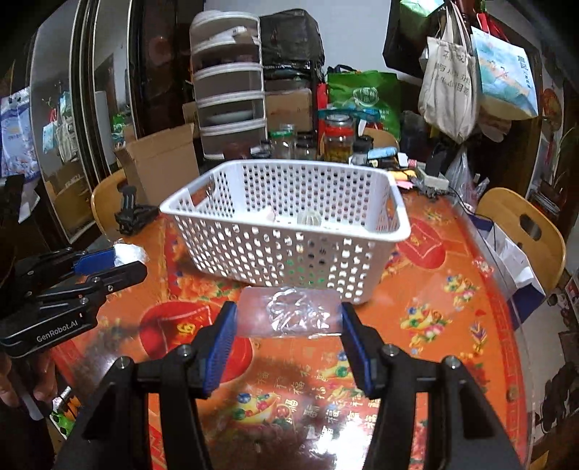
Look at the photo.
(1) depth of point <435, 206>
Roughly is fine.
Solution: Depth: 485mm.
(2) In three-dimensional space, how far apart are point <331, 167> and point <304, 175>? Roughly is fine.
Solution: Close to 53mm.
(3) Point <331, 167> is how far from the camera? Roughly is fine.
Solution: Point <331, 167> sits about 354mm away.
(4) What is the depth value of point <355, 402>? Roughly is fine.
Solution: Approximately 178mm.
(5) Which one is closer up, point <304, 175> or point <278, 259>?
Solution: Point <278, 259> sits closer.
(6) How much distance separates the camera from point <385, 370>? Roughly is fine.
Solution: Looks like 63mm.
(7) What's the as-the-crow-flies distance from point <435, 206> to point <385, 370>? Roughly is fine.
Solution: Looks like 573mm.
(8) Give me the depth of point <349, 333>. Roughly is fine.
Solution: The depth is 91mm.
